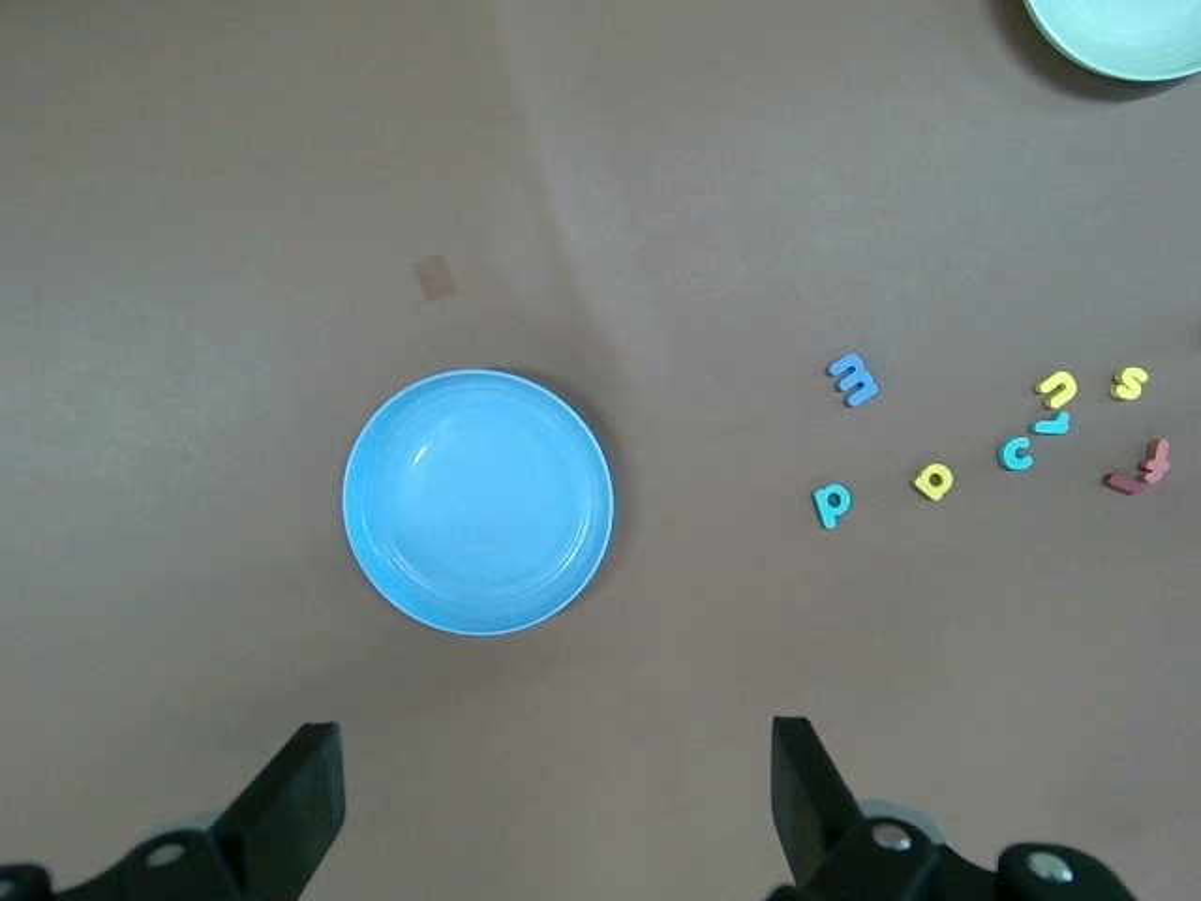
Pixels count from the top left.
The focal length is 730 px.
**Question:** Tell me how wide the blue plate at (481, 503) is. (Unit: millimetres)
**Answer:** 199 mm

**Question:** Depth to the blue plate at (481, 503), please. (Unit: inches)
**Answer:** 21.6 in

